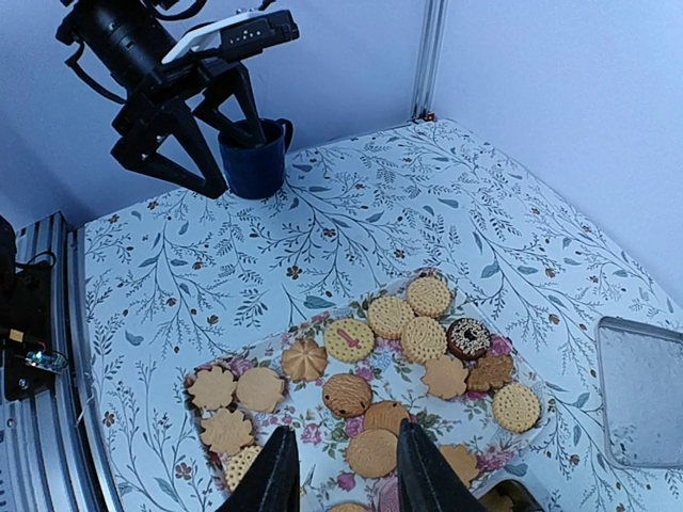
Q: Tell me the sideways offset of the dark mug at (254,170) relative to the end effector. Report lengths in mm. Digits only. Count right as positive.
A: -113
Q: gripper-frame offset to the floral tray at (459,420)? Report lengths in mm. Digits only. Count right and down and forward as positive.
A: [103, 169, 135]
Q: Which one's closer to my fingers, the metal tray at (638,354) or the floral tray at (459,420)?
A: floral tray
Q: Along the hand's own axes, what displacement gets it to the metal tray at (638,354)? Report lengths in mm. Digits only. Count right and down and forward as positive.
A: [355, 160, 178]
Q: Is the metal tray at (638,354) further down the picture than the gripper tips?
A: no
